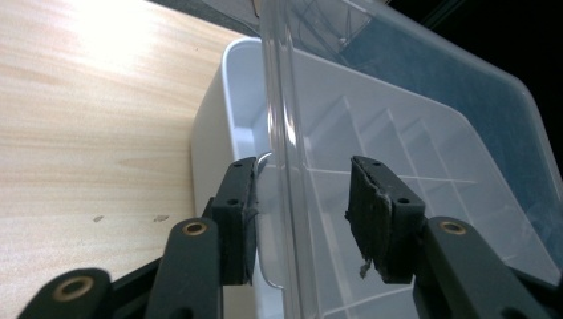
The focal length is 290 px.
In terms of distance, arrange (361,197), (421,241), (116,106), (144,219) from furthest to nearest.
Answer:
(116,106) > (144,219) > (361,197) > (421,241)

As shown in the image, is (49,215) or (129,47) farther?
(129,47)

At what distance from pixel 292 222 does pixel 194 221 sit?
0.095 feet

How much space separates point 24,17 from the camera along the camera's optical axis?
0.622 ft

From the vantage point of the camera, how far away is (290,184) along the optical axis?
0.284 ft

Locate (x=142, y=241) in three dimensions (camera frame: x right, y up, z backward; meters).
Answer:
(-0.080, -0.047, -0.166)

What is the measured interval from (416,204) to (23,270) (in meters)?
0.171

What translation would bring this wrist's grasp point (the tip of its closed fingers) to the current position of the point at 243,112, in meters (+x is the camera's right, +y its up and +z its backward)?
(-0.040, 0.045, -0.118)

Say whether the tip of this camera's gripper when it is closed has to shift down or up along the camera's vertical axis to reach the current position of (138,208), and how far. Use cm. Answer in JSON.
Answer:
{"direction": "down", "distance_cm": 2.2}

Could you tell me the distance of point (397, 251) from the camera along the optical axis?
0.245 feet

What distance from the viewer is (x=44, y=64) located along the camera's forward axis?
0.182m

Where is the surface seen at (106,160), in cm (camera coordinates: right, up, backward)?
(-10.7, 0.0, -17.6)

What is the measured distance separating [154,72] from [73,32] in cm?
5.8

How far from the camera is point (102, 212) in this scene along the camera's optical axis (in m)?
0.162

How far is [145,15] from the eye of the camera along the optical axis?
0.249 m

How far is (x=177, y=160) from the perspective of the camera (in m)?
0.201

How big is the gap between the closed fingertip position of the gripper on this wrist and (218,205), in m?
0.048

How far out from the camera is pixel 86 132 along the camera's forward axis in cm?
17.7

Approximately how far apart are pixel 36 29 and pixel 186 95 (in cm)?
10.2

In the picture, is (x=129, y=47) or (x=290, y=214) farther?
(x=129, y=47)

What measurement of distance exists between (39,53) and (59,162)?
0.259ft

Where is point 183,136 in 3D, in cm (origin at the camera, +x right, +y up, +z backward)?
(-7.2, 1.7, -21.3)

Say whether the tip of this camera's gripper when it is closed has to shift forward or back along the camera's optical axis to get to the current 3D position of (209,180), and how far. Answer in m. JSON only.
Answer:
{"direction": "forward", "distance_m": 0.047}

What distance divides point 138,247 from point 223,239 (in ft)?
0.379

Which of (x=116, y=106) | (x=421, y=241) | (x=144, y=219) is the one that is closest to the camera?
(x=421, y=241)

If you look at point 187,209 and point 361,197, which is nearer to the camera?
point 361,197

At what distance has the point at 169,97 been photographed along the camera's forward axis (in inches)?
8.72
